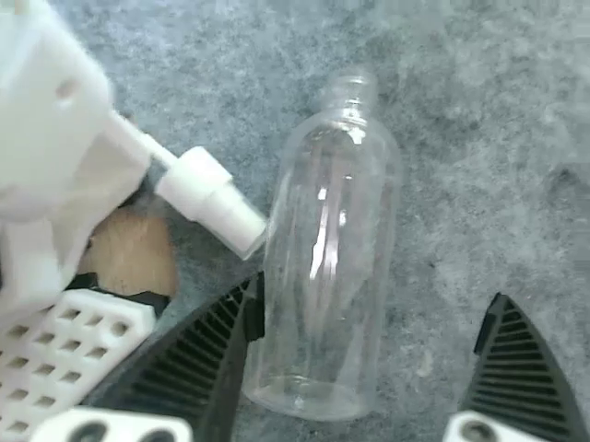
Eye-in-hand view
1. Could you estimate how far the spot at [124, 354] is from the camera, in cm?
That's 14.0 centimeters.
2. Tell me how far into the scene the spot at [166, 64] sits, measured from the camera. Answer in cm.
The camera is 17.1 centimeters from the spot at [166, 64].
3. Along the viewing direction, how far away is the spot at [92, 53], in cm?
It's about 16.9 centimeters away.
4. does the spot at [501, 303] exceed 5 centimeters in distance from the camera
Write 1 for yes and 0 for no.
1
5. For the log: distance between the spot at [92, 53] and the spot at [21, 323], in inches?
Approximately 4.2 inches.
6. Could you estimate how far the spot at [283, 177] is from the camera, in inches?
Depth: 6.1 inches.
